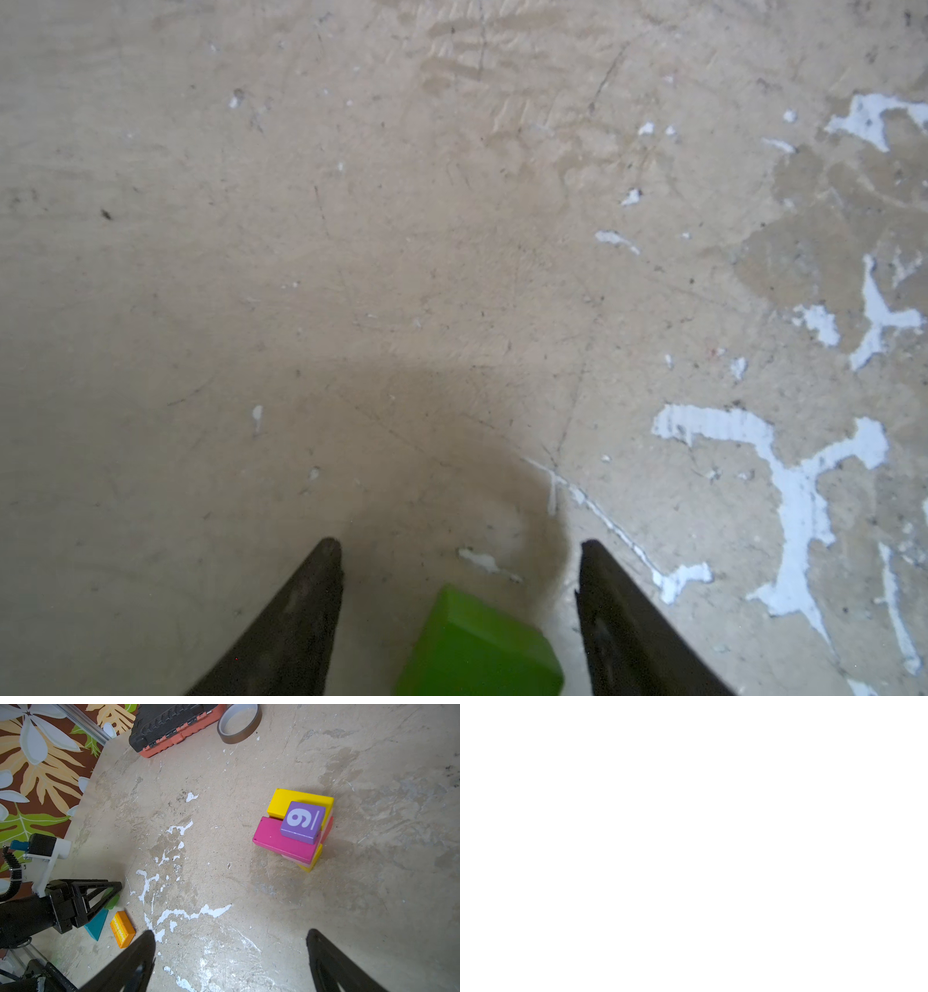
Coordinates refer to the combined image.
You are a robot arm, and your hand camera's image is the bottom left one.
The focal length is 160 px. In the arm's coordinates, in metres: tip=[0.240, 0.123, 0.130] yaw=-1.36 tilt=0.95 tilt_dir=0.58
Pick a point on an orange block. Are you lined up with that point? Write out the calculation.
Orange block: pixel (122, 928)
Spot straight below the gripper: (274, 929)
Error right in the image ≈ -0.263 m
Error up in the image ≈ -0.003 m
Image right, in the arm's axes = (cos(yaw), sin(yaw)) = (cos(-1.36), sin(-1.36)) = (0.209, -0.978)
Image up, in the arm's axes = (-sin(yaw), cos(yaw)) = (0.978, 0.209)
Move = error right × image right + error up × image up = -0.263 × (0.209, -0.978) + (-0.003) × (0.978, 0.209) = (-0.058, 0.257) m
New position = tip + move = (0.240, 0.123) + (-0.058, 0.257) = (0.182, 0.380) m
Length of the move = √((-0.058)² + 0.257²) = 0.263 m
Lined up (within 0.02 m)? 0.263 ≥ 0.02, so no
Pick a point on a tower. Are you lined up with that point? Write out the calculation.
Tower: pixel (286, 843)
Spot straight below the gripper: (274, 929)
Error right in the image ≈ 0.034 m
Error up in the image ≈ 0.073 m
Image right, in the arm's axes = (cos(yaw), sin(yaw)) = (cos(-1.36), sin(-1.36)) = (0.209, -0.978)
Image up, in the arm's axes = (-sin(yaw), cos(yaw)) = (0.978, 0.209)
Move = error right × image right + error up × image up = 0.034 × (0.209, -0.978) + 0.073 × (0.978, 0.209) = (0.079, -0.018) m
New position = tip + move = (0.240, 0.123) + (0.079, -0.018) = (0.319, 0.105) m
Length of the move = √(0.079² + (-0.018)²) = 0.081 m
Lined up (within 0.02 m)? 0.081 ≥ 0.02, so no
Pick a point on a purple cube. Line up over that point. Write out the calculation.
Purple cube: pixel (302, 821)
Spot straight below the gripper: (274, 929)
Error right in the image ≈ 0.052 m
Error up in the image ≈ 0.083 m
Image right, in the arm's axes = (cos(yaw), sin(yaw)) = (cos(-1.36), sin(-1.36)) = (0.209, -0.978)
Image up, in the arm's axes = (-sin(yaw), cos(yaw)) = (0.978, 0.209)
Move = error right × image right + error up × image up = 0.052 × (0.209, -0.978) + 0.083 × (0.978, 0.209) = (0.092, -0.034) m
New position = tip + move = (0.240, 0.123) + (0.092, -0.034) = (0.332, 0.089) m
Length of the move = √(0.092² + (-0.034)²) = 0.098 m
Lined up before the move (within 0.02 m)? 0.098 ≥ 0.02, so no
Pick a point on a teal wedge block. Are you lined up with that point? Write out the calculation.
Teal wedge block: pixel (96, 927)
Spot straight below the gripper: (274, 929)
Error right in the image ≈ -0.354 m
Error up in the image ≈ -0.002 m
Image right, in the arm's axes = (cos(yaw), sin(yaw)) = (cos(-1.36), sin(-1.36)) = (0.209, -0.978)
Image up, in the arm's axes = (-sin(yaw), cos(yaw)) = (0.978, 0.209)
Move = error right × image right + error up × image up = -0.354 × (0.209, -0.978) + (-0.002) × (0.978, 0.209) = (-0.076, 0.346) m
New position = tip + move = (0.240, 0.123) + (-0.076, 0.346) = (0.164, 0.469) m
Length of the move = √((-0.076)² + 0.346²) = 0.354 m
Lined up (within 0.02 m)? 0.354 ≥ 0.02, so no
